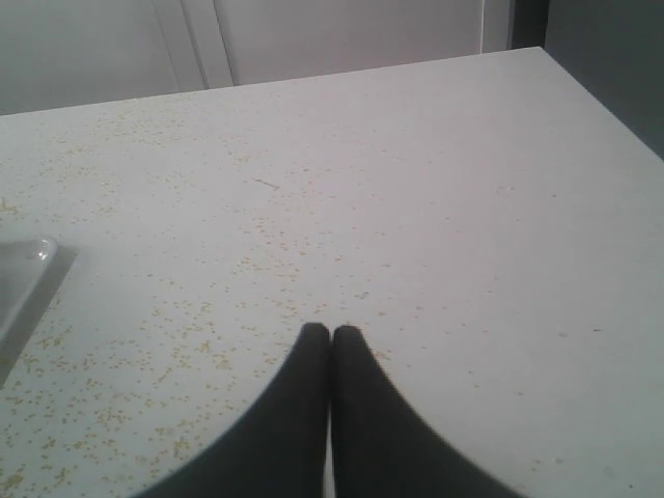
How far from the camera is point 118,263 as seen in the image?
417 millimetres

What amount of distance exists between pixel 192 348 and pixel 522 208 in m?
0.27

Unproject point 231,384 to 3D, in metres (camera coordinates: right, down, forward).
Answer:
(-0.059, 0.093, 0.306)

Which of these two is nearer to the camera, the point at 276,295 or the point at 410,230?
the point at 276,295

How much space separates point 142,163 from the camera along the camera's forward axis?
1.832 ft

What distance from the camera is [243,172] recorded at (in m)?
0.51

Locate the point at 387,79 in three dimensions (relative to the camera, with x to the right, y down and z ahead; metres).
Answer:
(0.075, -0.194, 0.670)

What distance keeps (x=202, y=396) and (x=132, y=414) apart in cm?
4.0

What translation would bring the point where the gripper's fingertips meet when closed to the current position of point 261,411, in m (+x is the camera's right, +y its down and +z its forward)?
(-0.010, -0.004, -0.041)

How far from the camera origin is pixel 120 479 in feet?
0.87

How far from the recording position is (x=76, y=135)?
0.64 m

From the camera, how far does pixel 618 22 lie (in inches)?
20.26

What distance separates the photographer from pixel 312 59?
898 millimetres

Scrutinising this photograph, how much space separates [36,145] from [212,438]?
0.51 metres

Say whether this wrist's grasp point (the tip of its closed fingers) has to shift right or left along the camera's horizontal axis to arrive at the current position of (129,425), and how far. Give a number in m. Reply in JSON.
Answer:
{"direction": "left", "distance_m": 0.113}

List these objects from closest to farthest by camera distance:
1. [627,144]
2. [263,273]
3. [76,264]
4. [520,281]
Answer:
[520,281]
[263,273]
[76,264]
[627,144]

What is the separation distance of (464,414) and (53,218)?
0.41m

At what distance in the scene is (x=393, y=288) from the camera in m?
0.35

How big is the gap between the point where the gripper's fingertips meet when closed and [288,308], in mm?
235

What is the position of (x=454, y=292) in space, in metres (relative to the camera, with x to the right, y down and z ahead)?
(0.084, 0.043, 0.345)

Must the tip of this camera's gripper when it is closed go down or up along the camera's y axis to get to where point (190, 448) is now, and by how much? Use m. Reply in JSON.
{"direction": "down", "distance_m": 0.086}

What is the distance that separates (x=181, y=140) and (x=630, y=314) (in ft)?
1.57

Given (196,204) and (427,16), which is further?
(427,16)

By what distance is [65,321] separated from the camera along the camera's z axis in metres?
0.37

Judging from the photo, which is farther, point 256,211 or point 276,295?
point 256,211

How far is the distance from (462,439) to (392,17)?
2.491 ft

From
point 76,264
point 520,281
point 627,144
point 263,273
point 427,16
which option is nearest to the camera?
point 520,281
